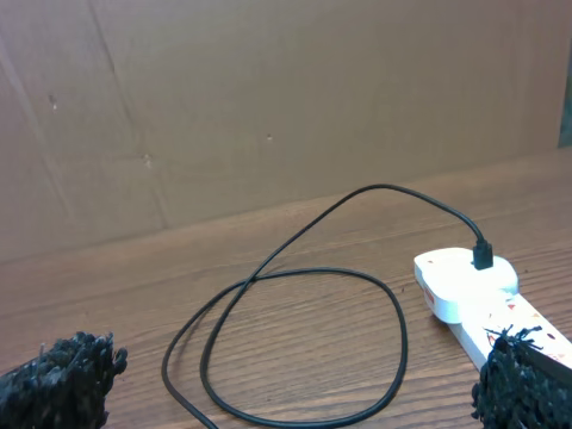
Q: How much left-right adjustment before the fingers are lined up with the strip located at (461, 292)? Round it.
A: right by 0.12 m
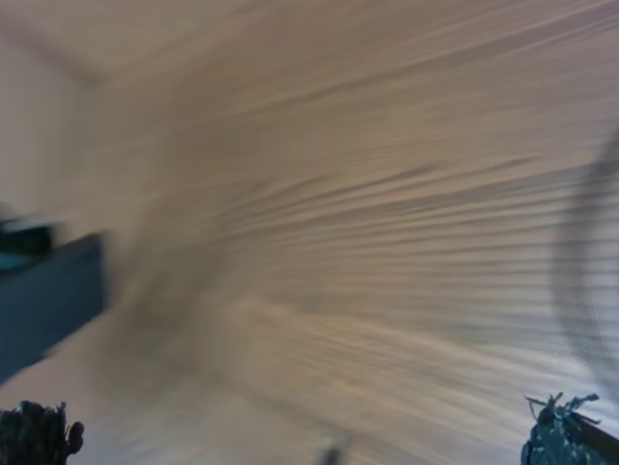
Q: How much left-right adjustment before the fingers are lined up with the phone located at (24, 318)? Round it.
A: left by 0.20 m
